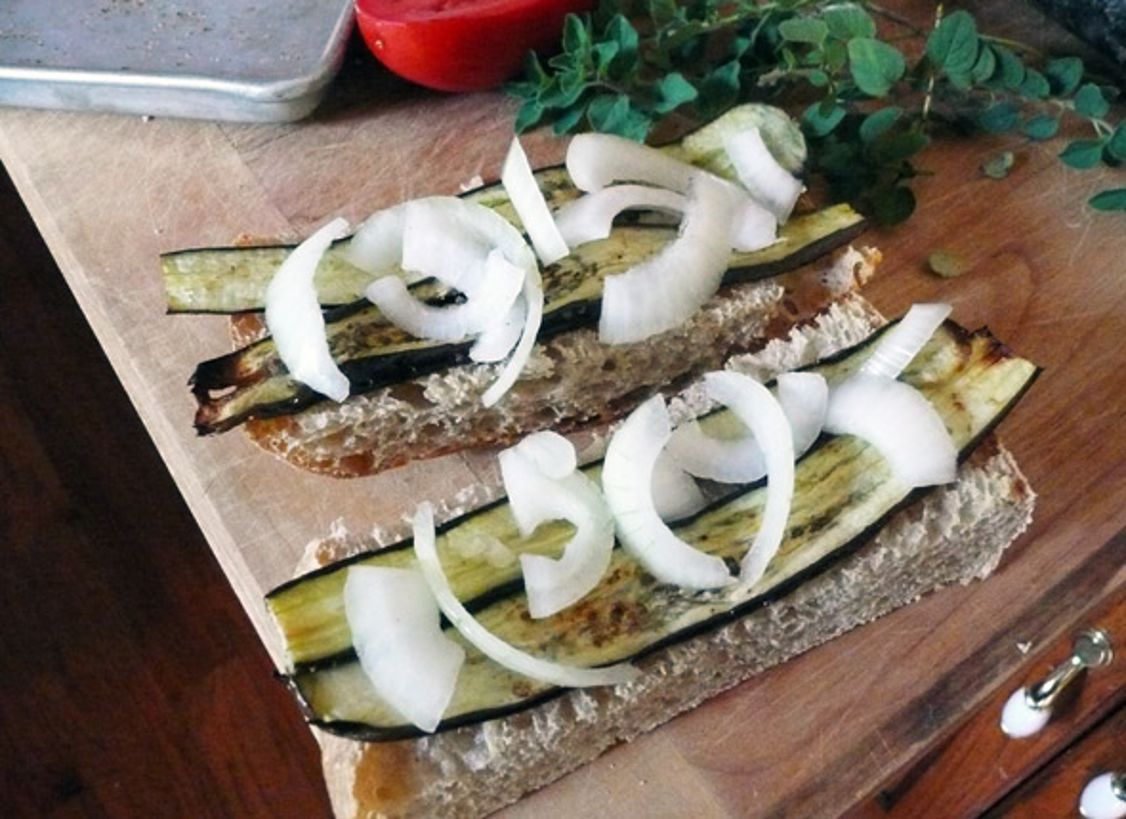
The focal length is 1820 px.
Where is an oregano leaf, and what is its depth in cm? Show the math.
Location: (955, 44)
Endpoints: (951, 75), (960, 10)
Apparent size = sqrt((960 - 951)**2 + (75 - 10)**2) = 66 px
True size ~ 1.8 cm
Distance = focal length * true size / apparent size = 1820 * 1.8 / 66 = 49.6 cm
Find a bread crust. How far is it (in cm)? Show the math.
Location: (691, 667)
Endpoints: (342, 816), (1029, 501)
Apparent size = sqrt((1029 - 342)**2 + (816 - 501)**2) = 756 px
True size ~ 18.1 cm
Distance = focal length * true size / apparent size = 1820 * 18.1 / 756 = 43.6 cm
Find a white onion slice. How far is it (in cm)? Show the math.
Location: (491, 638)
Endpoints: (415, 552), (617, 684)
Apparent size = sqrt((617 - 415)**2 + (684 - 552)**2) = 241 px
True size ~ 5.4 cm
Distance = focal length * true size / apparent size = 1820 * 5.4 / 241 = 40.8 cm
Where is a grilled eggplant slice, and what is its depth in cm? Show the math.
Location: (628, 592)
Endpoints: (302, 695), (1035, 375)
Apparent size = sqrt((1035 - 302)**2 + (695 - 375)**2) = 800 px
True size ~ 18.6 cm
Distance = focal length * true size / apparent size = 1820 * 18.6 / 800 = 42.3 cm
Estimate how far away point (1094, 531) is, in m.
0.47
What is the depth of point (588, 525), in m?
0.42
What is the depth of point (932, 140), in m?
0.54
